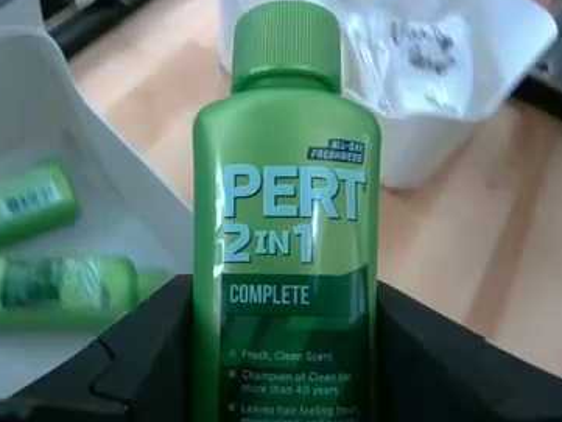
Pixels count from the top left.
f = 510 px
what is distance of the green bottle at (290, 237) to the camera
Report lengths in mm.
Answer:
86 mm
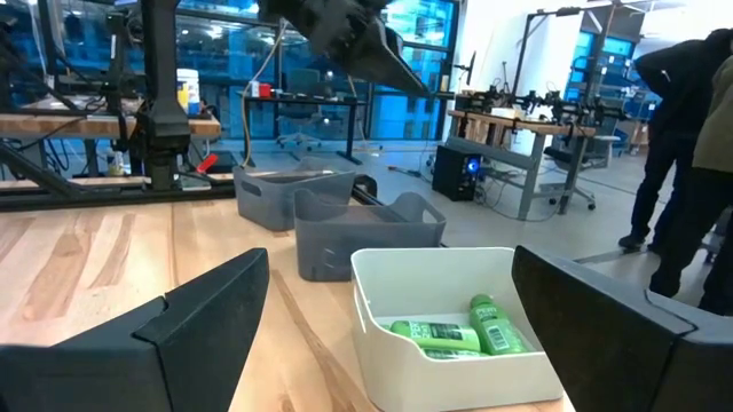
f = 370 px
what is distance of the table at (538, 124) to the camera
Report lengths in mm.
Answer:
2591 mm
